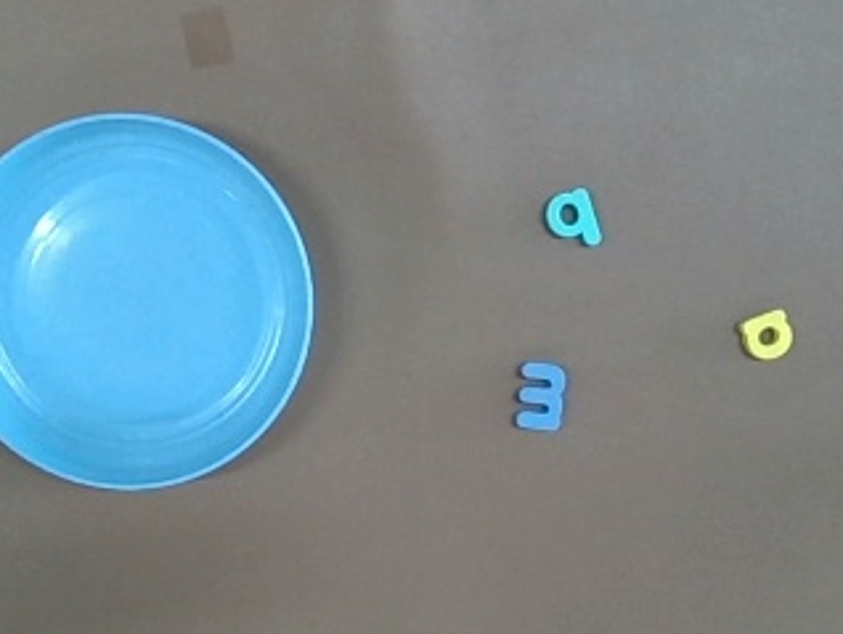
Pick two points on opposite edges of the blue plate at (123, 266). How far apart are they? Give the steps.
Real size: about 19.8 cm
Opposite edges: (124, 115), (124, 489)
Size in the image = 489 - 115 = 374 px
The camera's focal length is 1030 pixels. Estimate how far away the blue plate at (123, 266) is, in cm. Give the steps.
Distance = focal length * real size / size in the image = 1030 * 19.8 / 374 = 54.5 cm
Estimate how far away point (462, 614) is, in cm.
57.7
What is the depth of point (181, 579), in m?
0.58
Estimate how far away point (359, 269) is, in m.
0.56
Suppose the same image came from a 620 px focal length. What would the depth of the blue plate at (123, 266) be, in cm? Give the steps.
Distance = focal length * real size / size in the image = 620 * 19.8 / 374 = 32.8 cm
